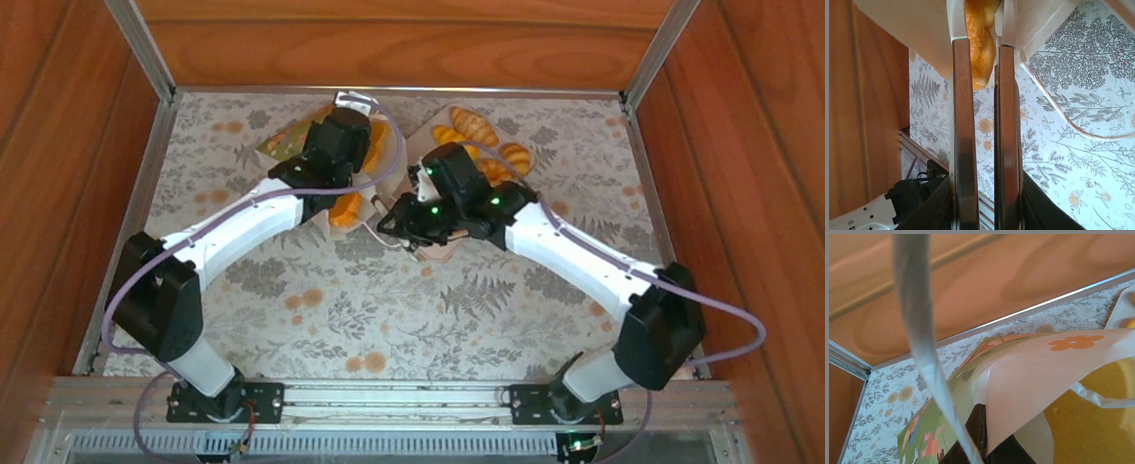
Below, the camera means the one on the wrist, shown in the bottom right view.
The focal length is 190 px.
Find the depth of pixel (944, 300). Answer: about 451 mm
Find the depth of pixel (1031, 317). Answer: about 442 mm
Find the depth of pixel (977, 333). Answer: about 483 mm
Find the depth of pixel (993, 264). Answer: about 396 mm
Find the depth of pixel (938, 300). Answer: about 449 mm
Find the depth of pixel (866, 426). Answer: about 440 mm
